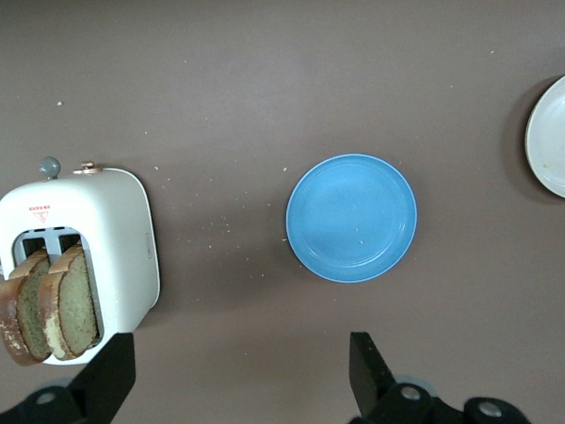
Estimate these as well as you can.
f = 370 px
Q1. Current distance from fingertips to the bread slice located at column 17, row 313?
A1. 30.7 cm.

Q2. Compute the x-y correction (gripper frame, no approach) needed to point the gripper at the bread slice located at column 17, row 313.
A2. Left 23.5 cm, down 6.4 cm.

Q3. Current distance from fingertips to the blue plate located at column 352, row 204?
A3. 42.8 cm.

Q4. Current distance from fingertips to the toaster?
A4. 30.8 cm.

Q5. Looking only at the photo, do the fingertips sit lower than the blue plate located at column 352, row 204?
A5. Yes.

